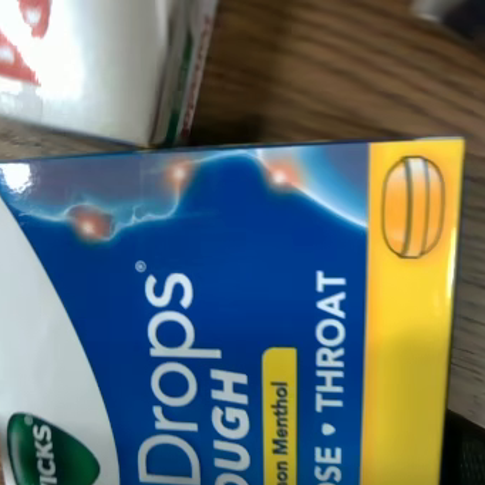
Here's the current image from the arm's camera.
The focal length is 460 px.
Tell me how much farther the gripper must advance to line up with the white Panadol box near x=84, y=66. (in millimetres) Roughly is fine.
Roughly 6 millimeters.
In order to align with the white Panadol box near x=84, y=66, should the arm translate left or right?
Left.
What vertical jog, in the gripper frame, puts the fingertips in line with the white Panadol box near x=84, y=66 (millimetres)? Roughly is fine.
68 millimeters up.
